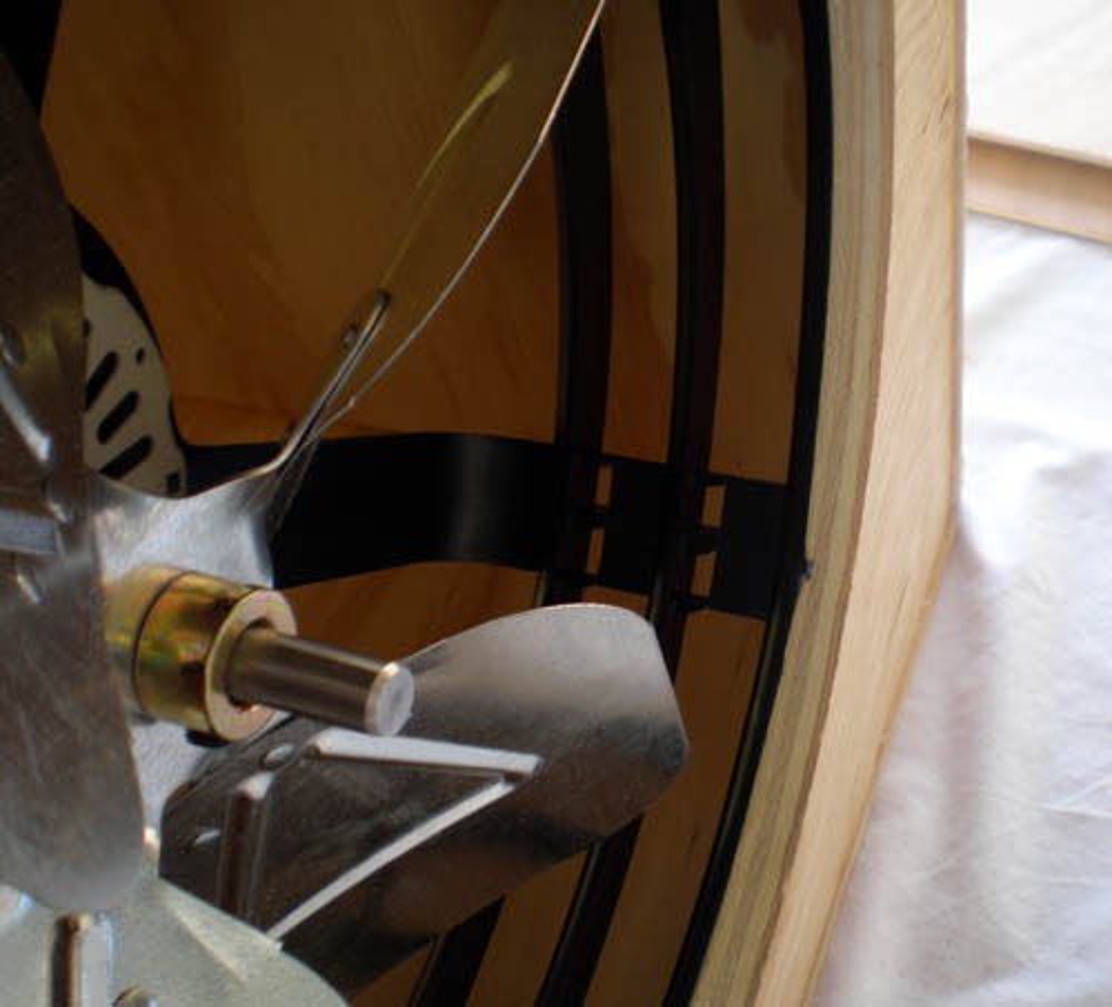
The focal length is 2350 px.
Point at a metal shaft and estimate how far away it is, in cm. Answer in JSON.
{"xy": [319, 681], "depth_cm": 44.8}
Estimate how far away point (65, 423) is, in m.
0.440
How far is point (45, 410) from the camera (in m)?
0.438
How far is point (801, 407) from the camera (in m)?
0.656
